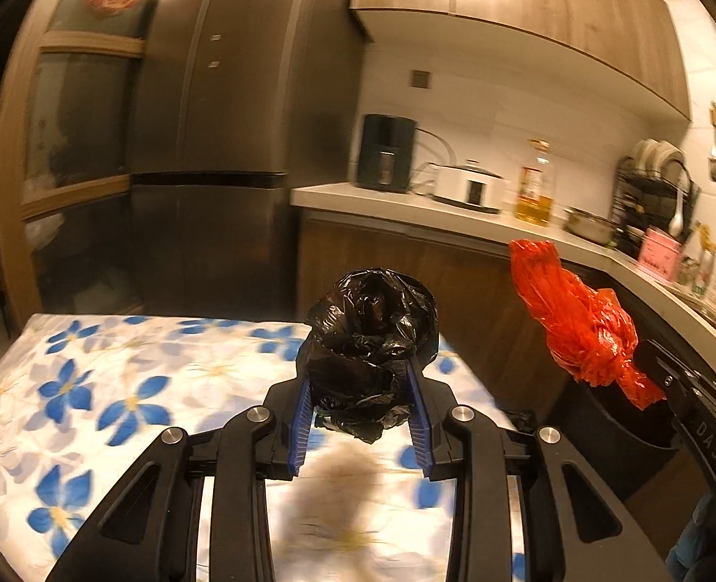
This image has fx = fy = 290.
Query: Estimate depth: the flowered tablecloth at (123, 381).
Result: The distance between the lens and the flowered tablecloth at (123, 381) is 10.0 inches.
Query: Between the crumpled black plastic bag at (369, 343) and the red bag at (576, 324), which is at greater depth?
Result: Comparing the red bag at (576, 324) and the crumpled black plastic bag at (369, 343), the more distant object is the red bag.
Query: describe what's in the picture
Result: A gripper holds a crumpled black plastic bag over a table in a kitchen, with a second gripper at the right holding a red bag.
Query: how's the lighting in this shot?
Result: Warm, somewhat dim indoor light
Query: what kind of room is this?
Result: It's a home kitchen with wood-look cabinets and a light countertop.
